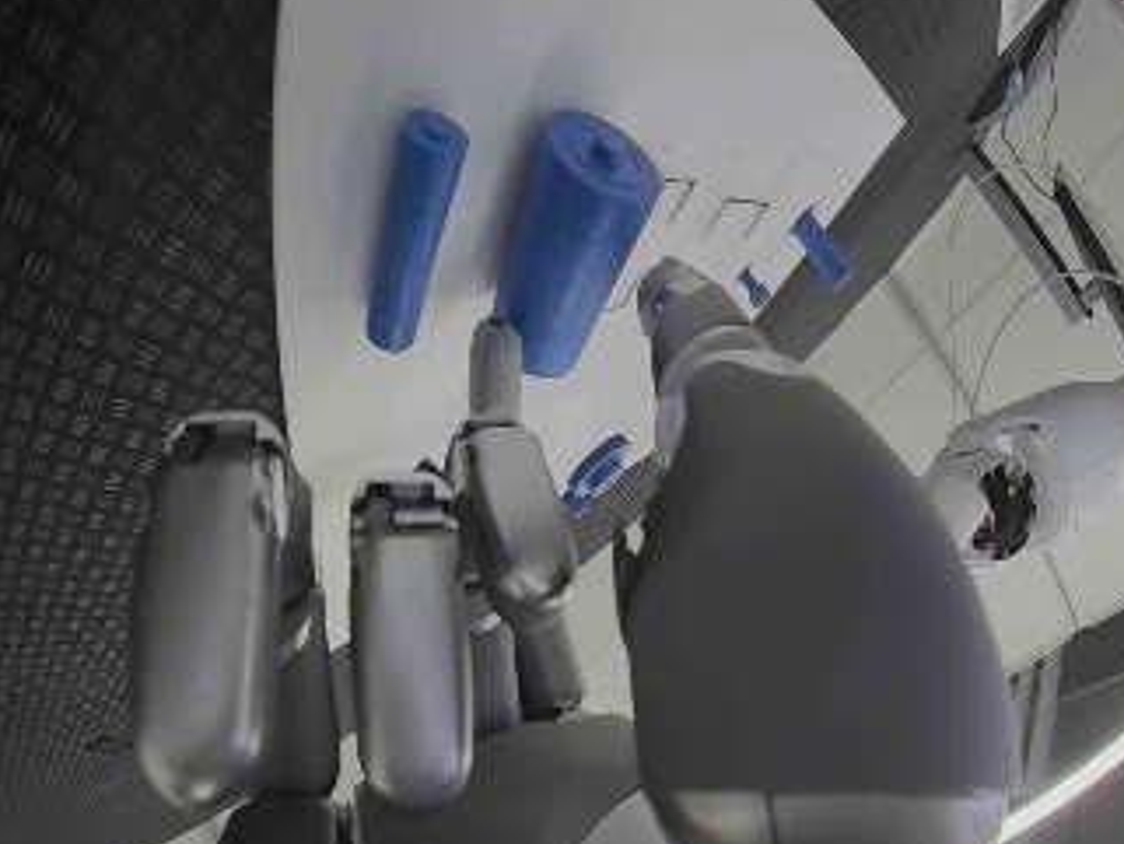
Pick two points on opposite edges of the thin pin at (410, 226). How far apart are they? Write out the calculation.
Physical size ~ 5.0 cm
Opposite edges: (380, 349), (439, 115)
Size in the image = sqrt((439 - 380)**2 + (349 - 115)**2) = 241 px
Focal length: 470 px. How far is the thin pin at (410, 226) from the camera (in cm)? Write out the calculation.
Distance from the camera = focal length * physical size / size in the image = 470 * 5.0 / 241 = 9.8 cm
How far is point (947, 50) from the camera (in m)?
0.248
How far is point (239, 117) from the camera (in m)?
0.066
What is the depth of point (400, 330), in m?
0.112
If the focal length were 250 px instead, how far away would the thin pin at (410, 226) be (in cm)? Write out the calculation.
Distance from the camera = focal length * physical size / size in the image = 250 * 5.0 / 241 = 5.2 cm
